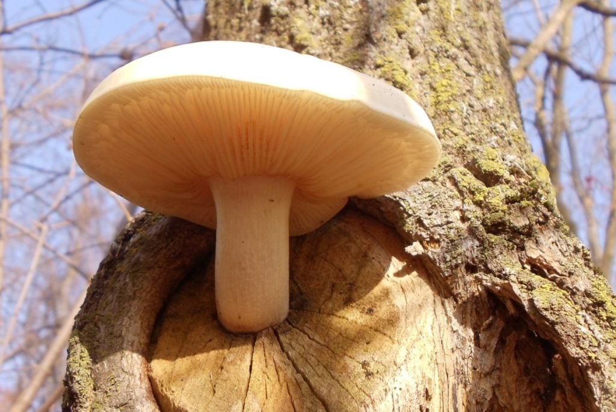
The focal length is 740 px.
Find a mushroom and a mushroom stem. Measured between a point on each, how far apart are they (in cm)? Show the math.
Mushroom: pixel (251, 152), depth ~ 26.9 cm
Mushroom stem: pixel (252, 251), depth ~ 28.4 cm
Gap across the image ~ 3.7 cm
Depth gap = 28.4 - 26.9 = 1.5 cm
Distance = sqrt(gap across the image**2 + depth gap**2) = sqrt(3.7**2 + 1.5**2) = 4.0 cm
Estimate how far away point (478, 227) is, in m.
0.282
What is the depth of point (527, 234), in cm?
28.1
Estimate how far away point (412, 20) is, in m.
0.335
